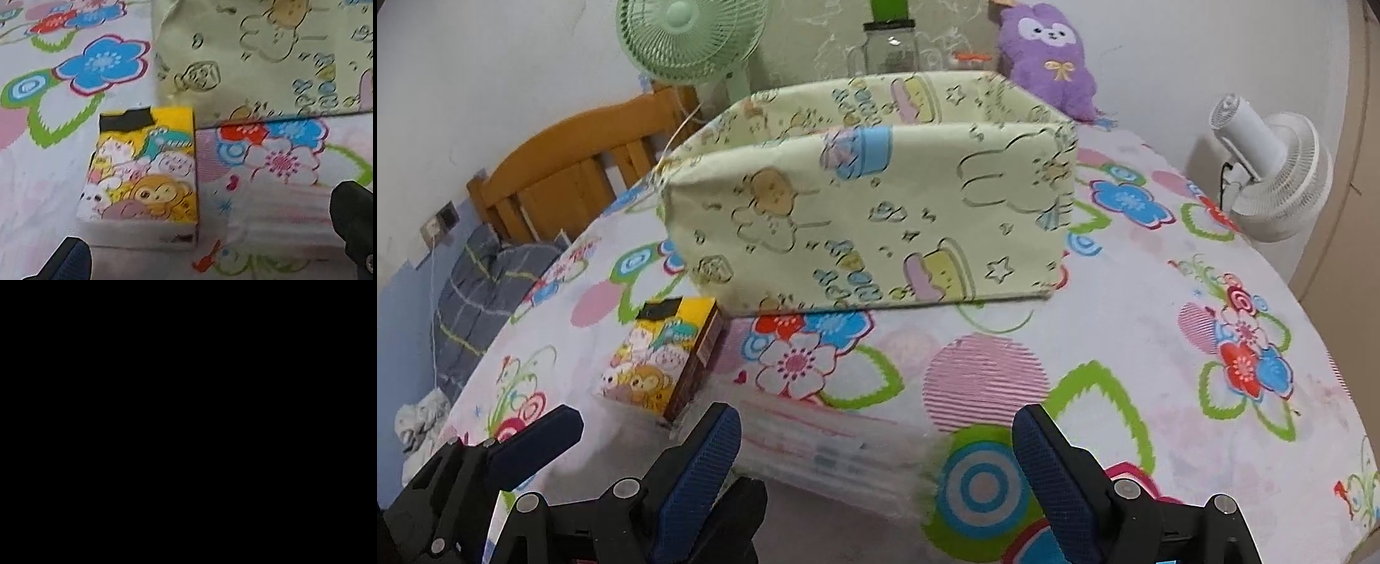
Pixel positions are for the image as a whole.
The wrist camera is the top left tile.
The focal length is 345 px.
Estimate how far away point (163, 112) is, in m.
0.18
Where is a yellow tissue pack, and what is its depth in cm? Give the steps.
Position in the image: (141, 180)
Endpoints: (86, 178), (196, 176)
Apparent size = √((196 - 86)² + (178 - 176)²) = 110 px
Actual size ≈ 4.9 cm
Distance = focal length × actual size / apparent size = 345 × 4.9 / 110 = 15.4 cm
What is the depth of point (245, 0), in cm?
14.9
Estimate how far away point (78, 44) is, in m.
0.30
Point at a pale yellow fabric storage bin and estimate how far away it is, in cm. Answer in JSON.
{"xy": [303, 34], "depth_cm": 16.6}
